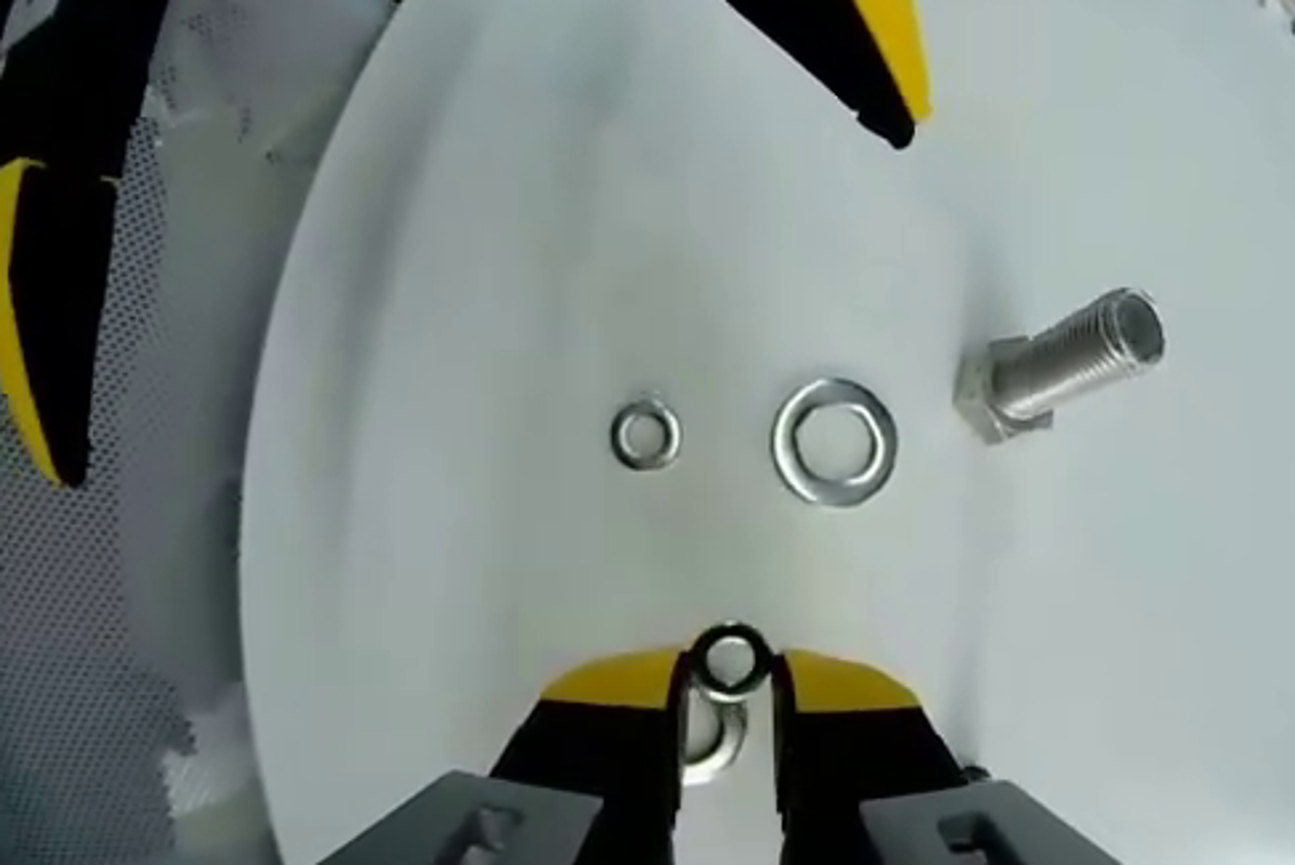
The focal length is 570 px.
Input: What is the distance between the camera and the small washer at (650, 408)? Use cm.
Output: about 15cm
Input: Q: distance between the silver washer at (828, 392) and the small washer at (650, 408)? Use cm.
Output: about 5cm
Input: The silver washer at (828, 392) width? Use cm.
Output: about 3cm
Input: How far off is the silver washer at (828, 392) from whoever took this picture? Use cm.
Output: about 15cm
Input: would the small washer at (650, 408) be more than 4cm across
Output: no
